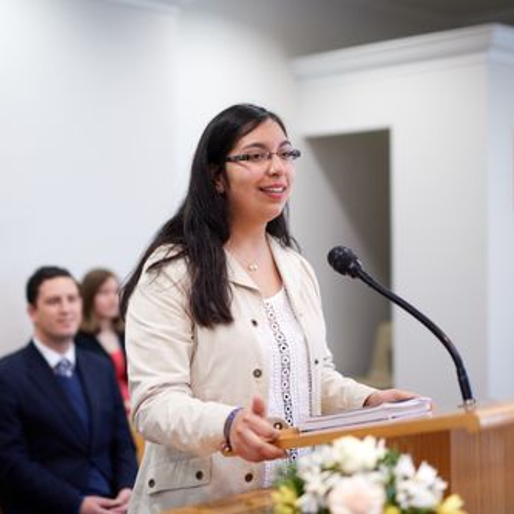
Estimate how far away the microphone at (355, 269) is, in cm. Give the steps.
Opposite edges: (329, 249), (475, 401)
Real span parallel to the image plane ≈ 35.6 cm
Apparent span = √((475 - 329)² + (401 - 249)²) = 211 px
Focal length ≈ 1770 px
Distance from the camera = focal length · real span / apparent span = 1770 · 35.6 / 211 = 298.6 cm
